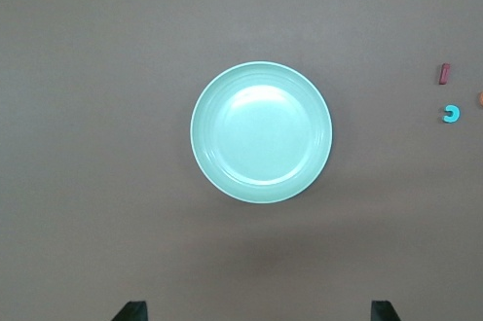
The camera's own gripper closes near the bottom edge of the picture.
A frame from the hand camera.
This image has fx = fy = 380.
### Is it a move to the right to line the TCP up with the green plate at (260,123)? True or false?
false

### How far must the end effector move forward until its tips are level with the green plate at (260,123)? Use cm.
About 38.8 cm, forward only.

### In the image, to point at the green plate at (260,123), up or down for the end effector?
Up.

